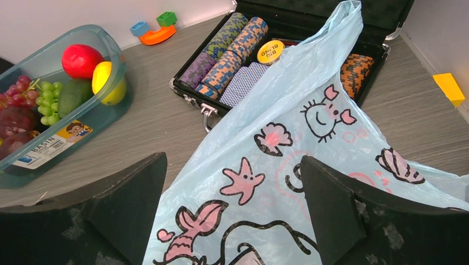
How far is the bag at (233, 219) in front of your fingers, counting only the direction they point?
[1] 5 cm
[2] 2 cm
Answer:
2
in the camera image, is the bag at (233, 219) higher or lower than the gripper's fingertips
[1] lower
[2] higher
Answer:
1
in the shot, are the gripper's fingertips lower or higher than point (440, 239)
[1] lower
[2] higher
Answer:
2
